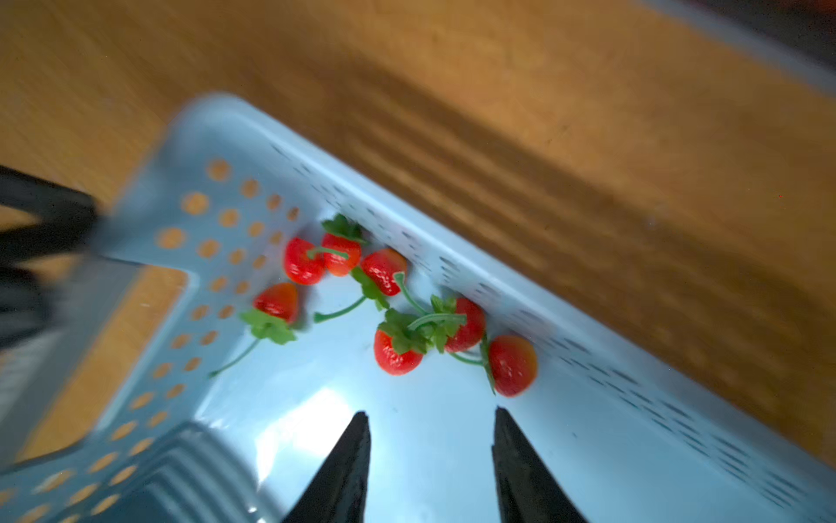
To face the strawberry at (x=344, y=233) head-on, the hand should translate 4cm left and 3cm up.
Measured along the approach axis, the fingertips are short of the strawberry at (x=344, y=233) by 8cm.
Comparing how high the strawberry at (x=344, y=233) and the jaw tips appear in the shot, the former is higher.
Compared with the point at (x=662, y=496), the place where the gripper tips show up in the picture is higher.
